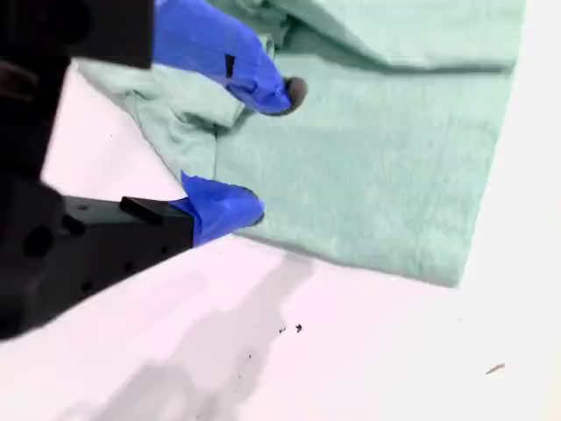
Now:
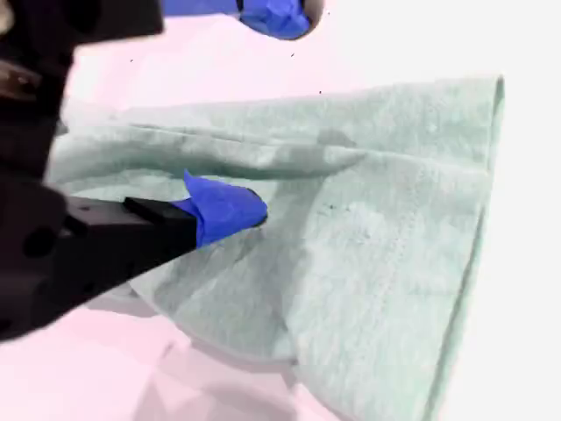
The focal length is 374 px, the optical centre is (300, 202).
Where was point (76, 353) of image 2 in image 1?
[140, 162]
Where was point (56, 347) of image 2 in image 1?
[119, 156]
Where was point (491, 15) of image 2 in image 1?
out of view
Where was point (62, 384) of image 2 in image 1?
[123, 182]
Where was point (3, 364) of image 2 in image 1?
[58, 162]
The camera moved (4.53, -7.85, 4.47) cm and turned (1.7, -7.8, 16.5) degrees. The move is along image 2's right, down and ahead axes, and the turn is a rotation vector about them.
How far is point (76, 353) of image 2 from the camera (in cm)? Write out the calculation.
In image 1: (140, 162)
Lens distortion: too large to triangulate
Depth: about 19.3 cm
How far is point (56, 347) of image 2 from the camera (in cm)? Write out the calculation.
In image 1: (119, 156)
Lens distortion: too large to triangulate
Depth: about 20.0 cm
